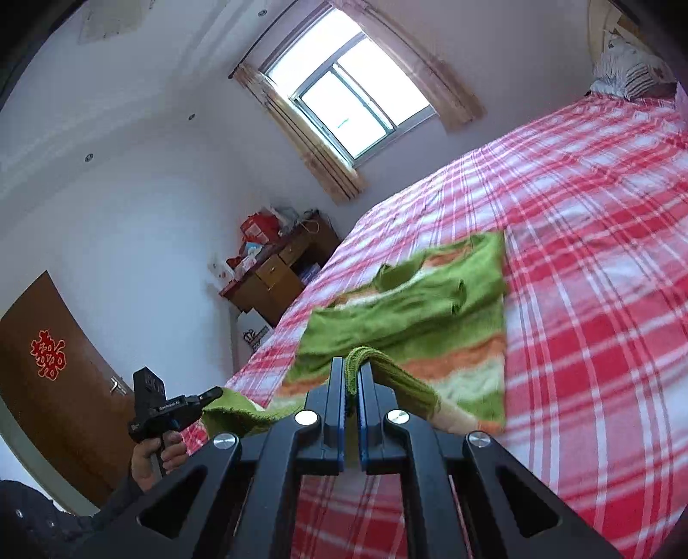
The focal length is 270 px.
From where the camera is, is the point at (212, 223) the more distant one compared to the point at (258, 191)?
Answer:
No
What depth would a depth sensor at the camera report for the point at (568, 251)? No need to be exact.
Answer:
25cm
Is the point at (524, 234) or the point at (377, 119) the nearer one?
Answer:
The point at (524, 234)
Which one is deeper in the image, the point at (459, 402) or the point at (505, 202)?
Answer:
The point at (505, 202)
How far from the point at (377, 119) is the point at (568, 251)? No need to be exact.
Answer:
223cm
